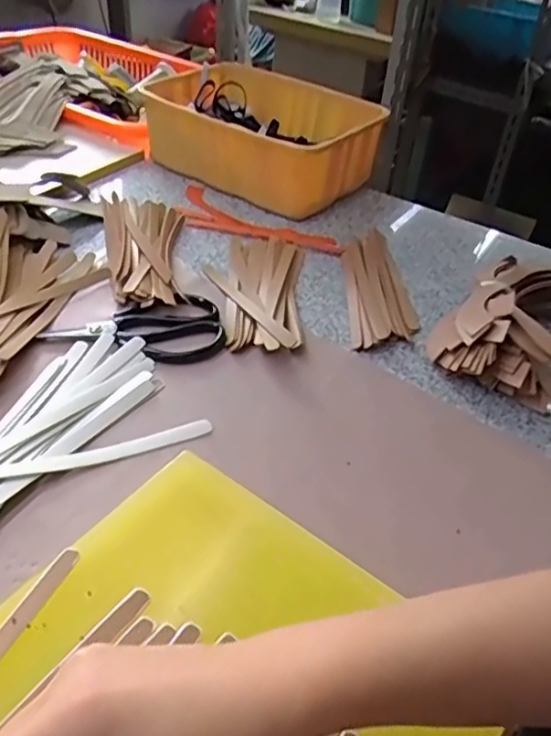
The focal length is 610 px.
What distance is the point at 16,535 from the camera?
425 millimetres

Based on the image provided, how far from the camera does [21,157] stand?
83.6 centimetres

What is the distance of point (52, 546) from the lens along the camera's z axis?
1.399ft

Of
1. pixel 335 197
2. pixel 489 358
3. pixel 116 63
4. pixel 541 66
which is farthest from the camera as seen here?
pixel 541 66

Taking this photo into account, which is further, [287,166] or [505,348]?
[287,166]

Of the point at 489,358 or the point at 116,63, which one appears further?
the point at 116,63

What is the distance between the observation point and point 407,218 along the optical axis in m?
0.843

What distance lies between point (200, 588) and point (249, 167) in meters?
0.558

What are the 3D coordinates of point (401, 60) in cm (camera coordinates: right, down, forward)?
(16.8, -40.9, 82.2)

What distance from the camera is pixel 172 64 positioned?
3.760 ft

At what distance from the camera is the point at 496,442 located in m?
0.540

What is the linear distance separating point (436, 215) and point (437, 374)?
33.6 cm

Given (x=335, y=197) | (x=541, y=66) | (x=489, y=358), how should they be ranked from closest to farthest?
(x=489, y=358), (x=335, y=197), (x=541, y=66)

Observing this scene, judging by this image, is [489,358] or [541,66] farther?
[541,66]

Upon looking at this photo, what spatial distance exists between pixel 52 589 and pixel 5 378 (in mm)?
224

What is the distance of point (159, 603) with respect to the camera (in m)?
0.376

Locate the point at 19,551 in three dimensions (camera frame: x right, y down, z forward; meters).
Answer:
(-0.174, 0.125, 0.417)

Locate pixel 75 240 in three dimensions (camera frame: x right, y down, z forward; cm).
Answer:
(-23.6, -15.1, 72.4)

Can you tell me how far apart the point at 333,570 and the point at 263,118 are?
2.505ft

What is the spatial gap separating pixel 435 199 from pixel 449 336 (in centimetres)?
144.7

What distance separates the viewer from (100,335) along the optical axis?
0.578 meters

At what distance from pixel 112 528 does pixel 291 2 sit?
5.724 ft

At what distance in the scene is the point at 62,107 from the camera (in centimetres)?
93.1
